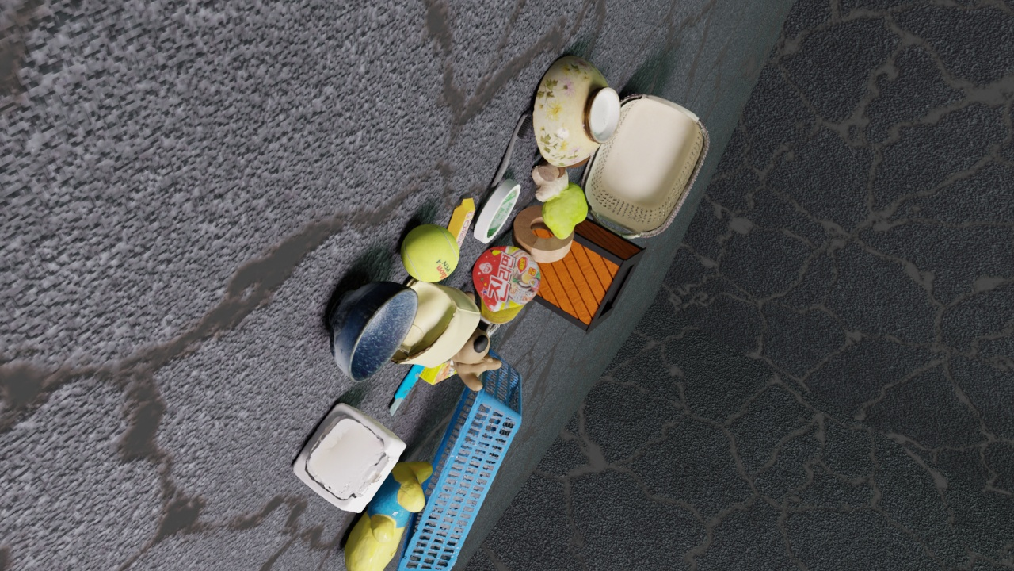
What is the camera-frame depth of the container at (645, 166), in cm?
131.2
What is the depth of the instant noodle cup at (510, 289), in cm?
111.2
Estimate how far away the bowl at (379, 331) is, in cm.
76.7
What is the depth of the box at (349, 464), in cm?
87.2
